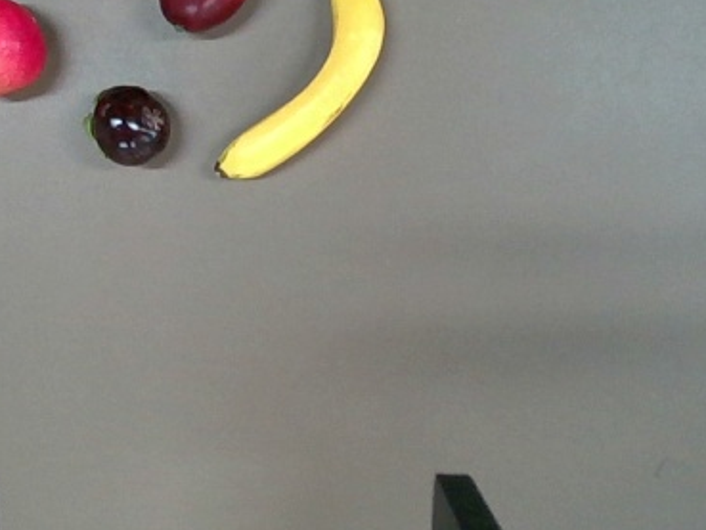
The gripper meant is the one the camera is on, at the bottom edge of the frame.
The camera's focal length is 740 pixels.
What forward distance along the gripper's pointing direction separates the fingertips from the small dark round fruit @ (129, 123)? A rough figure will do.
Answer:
40 centimeters
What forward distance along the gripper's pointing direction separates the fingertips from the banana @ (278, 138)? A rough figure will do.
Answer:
41 centimeters
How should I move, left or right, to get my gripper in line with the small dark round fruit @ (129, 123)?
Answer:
left
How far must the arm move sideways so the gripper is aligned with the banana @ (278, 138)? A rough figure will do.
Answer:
2 centimeters right
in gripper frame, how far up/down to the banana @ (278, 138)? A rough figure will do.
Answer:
10 centimeters up
